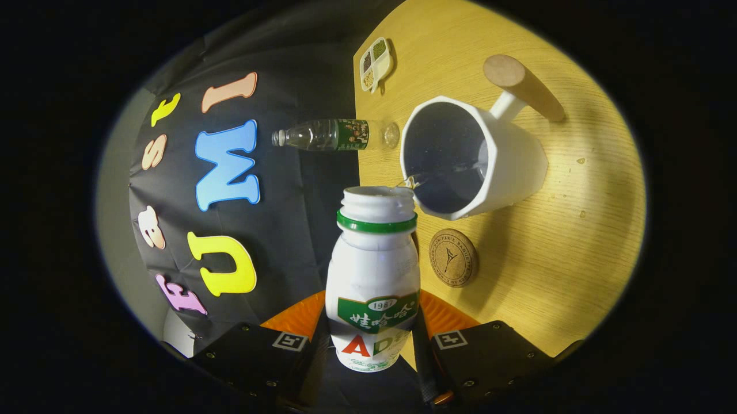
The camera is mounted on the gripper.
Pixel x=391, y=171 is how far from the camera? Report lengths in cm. It's about 36.3 cm away.
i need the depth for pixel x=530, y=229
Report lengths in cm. Close to 13.5 cm.
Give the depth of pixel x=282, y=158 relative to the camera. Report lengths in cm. That's 55.9 cm.
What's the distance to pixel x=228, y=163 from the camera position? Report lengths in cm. Maybe 50.0 cm.
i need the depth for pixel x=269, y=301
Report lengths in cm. Maybe 60.6 cm.
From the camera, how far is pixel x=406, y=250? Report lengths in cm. That's 9.3 cm.
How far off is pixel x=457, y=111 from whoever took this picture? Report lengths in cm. Around 8.6 cm.
